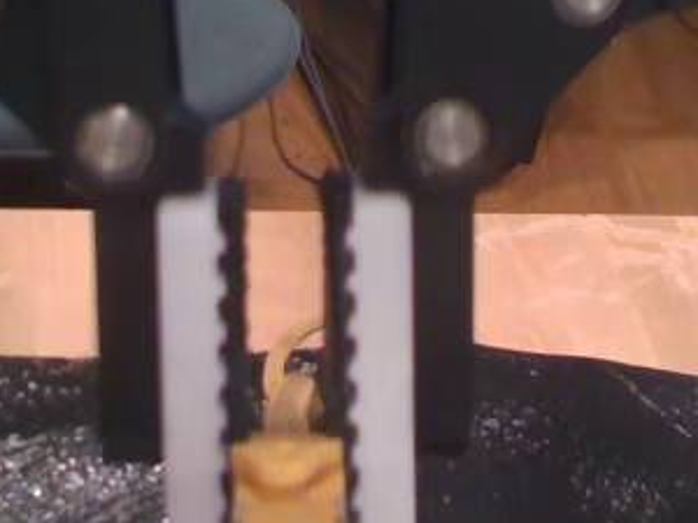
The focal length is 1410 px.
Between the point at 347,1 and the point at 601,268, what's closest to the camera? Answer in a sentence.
In the comparison between the point at 347,1 and the point at 601,268, the closer to the camera is the point at 601,268.

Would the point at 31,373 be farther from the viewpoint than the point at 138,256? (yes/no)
Yes.

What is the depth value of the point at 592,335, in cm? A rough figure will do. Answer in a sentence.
The estimated depth of the point at 592,335 from the camera is 71cm.

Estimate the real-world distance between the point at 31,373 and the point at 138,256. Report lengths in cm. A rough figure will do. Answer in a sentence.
As the crow flies, the point at 31,373 to the point at 138,256 is 40cm.

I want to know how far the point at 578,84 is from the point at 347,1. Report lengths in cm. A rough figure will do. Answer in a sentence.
The point at 347,1 lies at a distance from the point at 578,84 of about 48cm.

